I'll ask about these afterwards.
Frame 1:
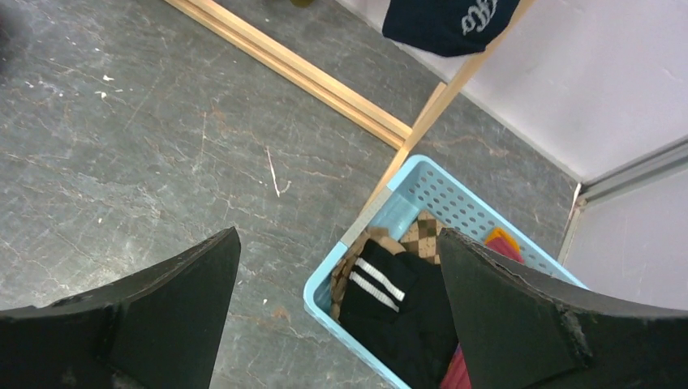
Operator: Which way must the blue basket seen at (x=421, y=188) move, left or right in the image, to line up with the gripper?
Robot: Left
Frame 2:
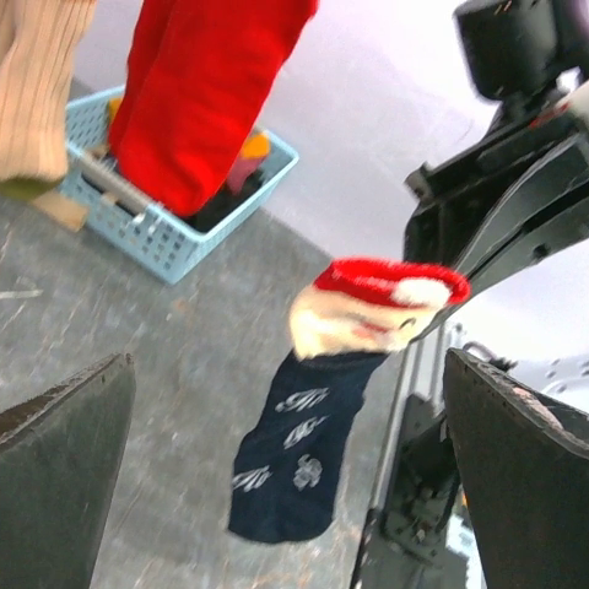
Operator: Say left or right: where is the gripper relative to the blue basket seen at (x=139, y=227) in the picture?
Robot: Right
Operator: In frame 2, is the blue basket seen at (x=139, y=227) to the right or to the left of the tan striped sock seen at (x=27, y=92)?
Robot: Right
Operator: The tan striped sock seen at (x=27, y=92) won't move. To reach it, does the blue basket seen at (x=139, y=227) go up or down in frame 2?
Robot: Up
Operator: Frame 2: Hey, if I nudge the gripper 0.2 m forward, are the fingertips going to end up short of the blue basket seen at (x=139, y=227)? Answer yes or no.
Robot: Yes
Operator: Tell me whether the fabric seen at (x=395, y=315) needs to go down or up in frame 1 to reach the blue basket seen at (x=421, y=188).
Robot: Up
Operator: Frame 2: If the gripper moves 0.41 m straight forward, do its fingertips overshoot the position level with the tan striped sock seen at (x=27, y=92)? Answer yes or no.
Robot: Yes
